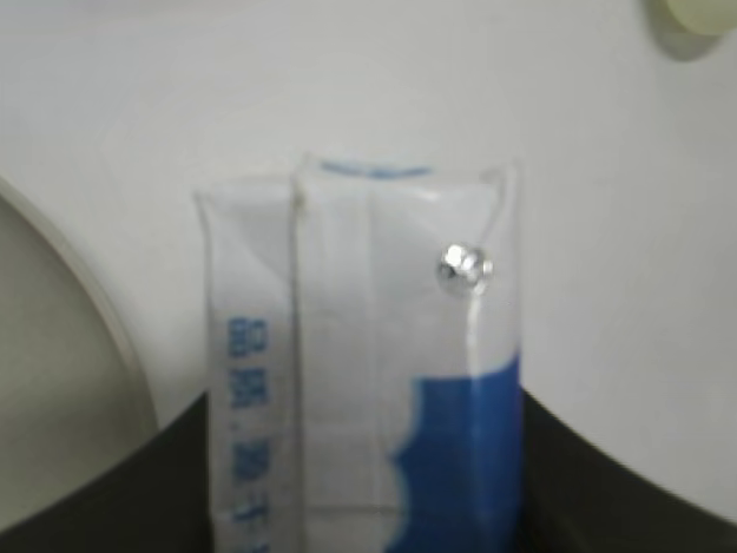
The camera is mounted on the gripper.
Estimate the camera's range to the spot at (679, 215). Use a full sentence. Answer: Measured from the camera, the spot at (679, 215) is 20.5 cm away.
How much distance separates the camera from the spot at (61, 94)? Tell me briefly. Answer: The scene depth at the spot at (61, 94) is 17.3 cm.
I'm wondering how far the spot at (257, 449) is from the spot at (61, 94). Use a full sentence. Answer: A string stretched from the spot at (61, 94) to the spot at (257, 449) would measure 15.0 cm.
Is the spot at (548, 226) or is the spot at (277, 465) the farther one from the camera? Use a full sentence. Answer: Of the spot at (548, 226) and the spot at (277, 465), the more distant from the viewpoint is the spot at (548, 226).
Let me know the depth of the spot at (257, 449). Use a full sentence. Answer: The estimated depth of the spot at (257, 449) from the camera is 7.1 cm.
Say the depth of the spot at (316, 31). Tell me briefly. Answer: The depth of the spot at (316, 31) is 18.6 cm.
Next, the distance between the spot at (163, 22) and the spot at (679, 215). Use a full sentence. Answer: The real-world distance between the spot at (163, 22) and the spot at (679, 215) is approximately 18.5 cm.
What's the depth of the spot at (163, 22) in this frame? Use a full sentence. Answer: The spot at (163, 22) appears at a camera distance of 17.9 cm.
